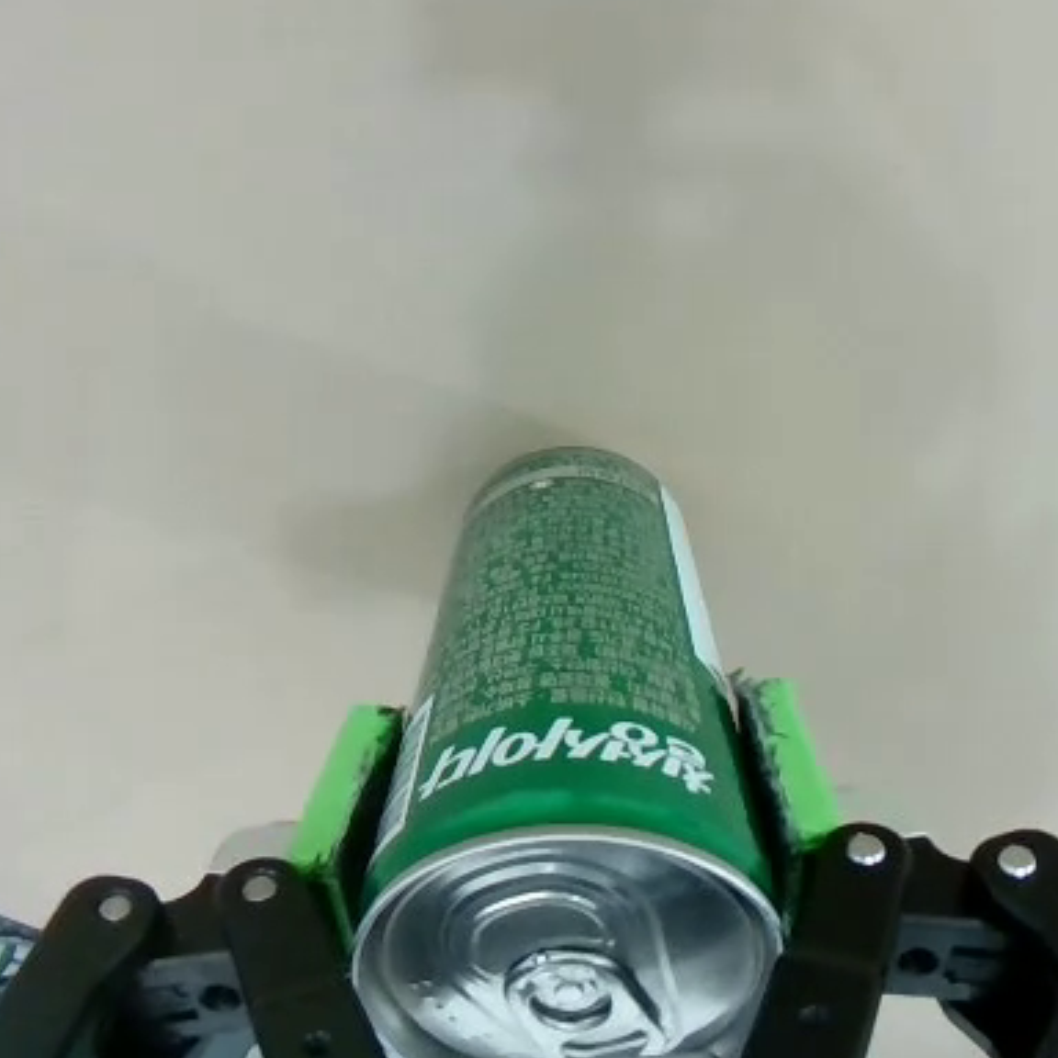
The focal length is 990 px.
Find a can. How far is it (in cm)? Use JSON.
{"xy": [574, 706], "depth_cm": 11.1}
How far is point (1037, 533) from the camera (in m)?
0.24
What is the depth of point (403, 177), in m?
0.20
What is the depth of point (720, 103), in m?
0.20
